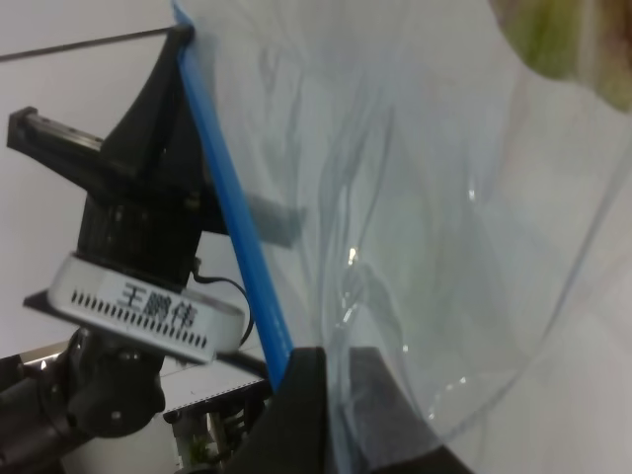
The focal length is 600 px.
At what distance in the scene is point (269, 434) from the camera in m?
0.09

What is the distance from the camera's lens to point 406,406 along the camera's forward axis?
93mm

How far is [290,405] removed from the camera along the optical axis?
9.3 cm

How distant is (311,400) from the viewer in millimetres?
95
